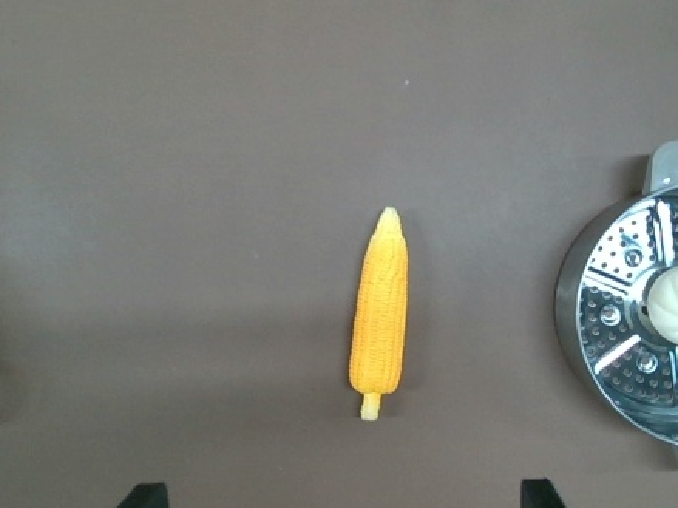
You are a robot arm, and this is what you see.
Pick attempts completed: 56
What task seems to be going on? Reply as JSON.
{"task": "moving the corn to or from the metal steamer pot"}
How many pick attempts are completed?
56 pick attempts have been completed.
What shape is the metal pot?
Round.
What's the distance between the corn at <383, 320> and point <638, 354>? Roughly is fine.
10 inches
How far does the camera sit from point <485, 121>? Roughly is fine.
23 inches
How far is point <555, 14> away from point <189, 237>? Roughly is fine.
17 inches
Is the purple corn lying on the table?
The corn is yellow, not purple.
